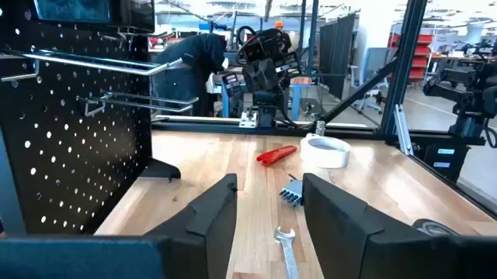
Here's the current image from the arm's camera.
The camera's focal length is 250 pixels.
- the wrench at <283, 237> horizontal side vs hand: Right
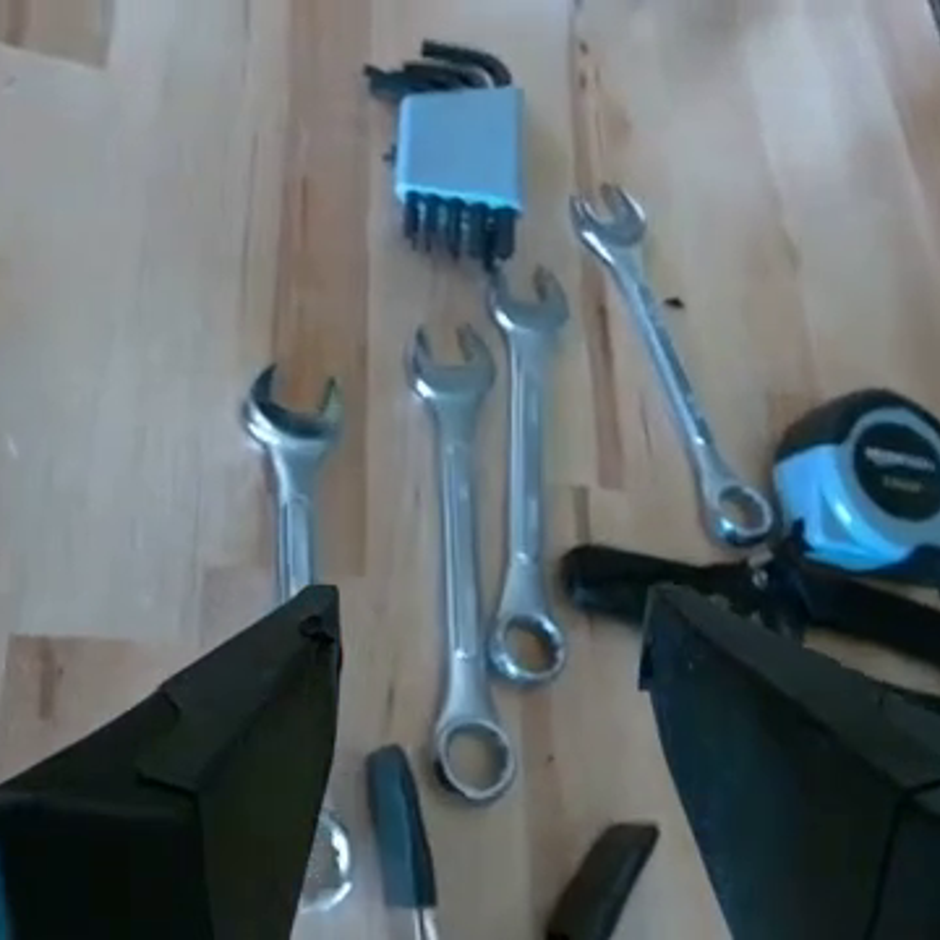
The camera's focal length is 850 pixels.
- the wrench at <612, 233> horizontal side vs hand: Right
